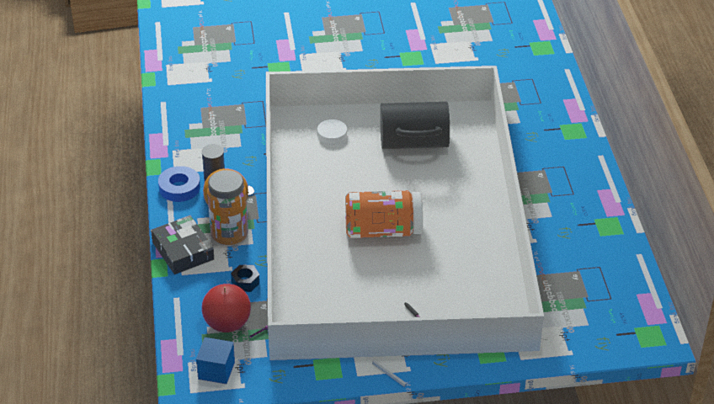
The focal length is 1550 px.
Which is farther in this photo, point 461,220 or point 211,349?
point 461,220

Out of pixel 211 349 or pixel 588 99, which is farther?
pixel 588 99

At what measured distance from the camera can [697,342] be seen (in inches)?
89.10

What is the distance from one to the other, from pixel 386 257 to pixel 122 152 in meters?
1.312

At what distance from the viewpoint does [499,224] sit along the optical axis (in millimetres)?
2493

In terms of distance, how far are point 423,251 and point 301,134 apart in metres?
0.353

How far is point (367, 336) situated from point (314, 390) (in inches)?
4.32

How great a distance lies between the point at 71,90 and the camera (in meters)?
3.761

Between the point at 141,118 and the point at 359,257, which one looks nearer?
the point at 359,257

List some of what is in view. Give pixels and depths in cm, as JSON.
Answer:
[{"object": "jar", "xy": [227, 207], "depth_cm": 239.8}, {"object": "mug", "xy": [414, 124], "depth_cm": 257.9}]

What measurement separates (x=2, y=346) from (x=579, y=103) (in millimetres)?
1274

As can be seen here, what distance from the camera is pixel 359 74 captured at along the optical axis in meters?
2.678

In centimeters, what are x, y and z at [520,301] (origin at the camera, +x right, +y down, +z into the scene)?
(25.0, 15.3, 236.4)

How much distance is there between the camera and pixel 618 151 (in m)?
2.594

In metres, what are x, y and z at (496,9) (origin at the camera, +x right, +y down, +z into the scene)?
(0.265, -0.366, 2.942)

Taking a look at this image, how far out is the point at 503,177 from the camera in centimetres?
257.9

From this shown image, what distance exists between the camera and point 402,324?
2240 millimetres

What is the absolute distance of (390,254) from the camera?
2.440 m
